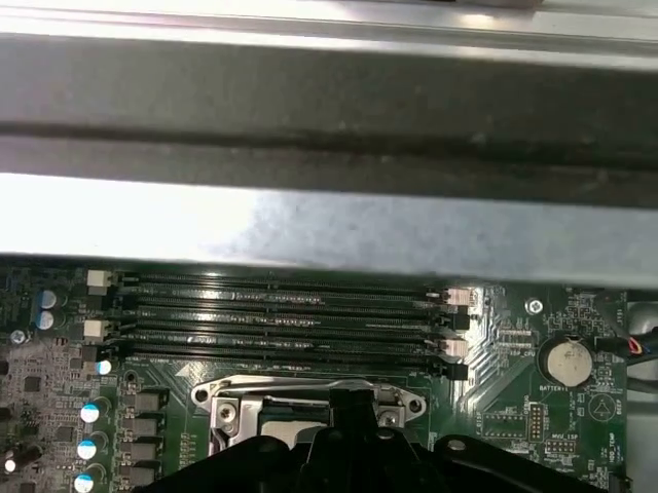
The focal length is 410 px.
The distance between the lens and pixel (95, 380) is 17.8 cm.
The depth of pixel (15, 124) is 3.4 cm.
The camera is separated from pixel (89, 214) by 3.4 cm.
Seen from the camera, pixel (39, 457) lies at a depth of 17.5 cm.
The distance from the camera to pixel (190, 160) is 3.5 cm.
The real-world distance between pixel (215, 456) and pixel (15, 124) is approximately 8.4 cm.
